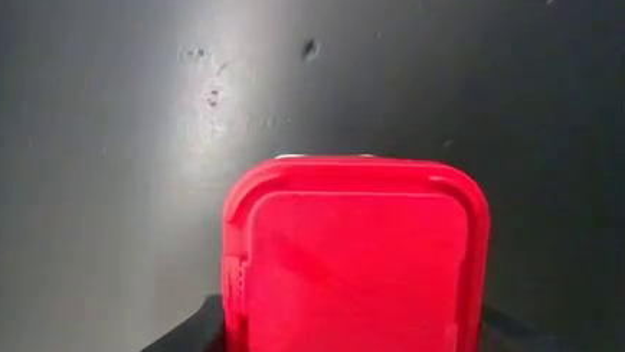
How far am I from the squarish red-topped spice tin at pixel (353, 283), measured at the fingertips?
Approx. 2.9 cm.
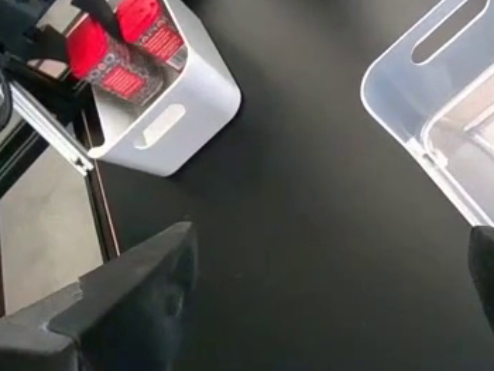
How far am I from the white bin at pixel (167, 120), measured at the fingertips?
Approx. 32.1 cm.
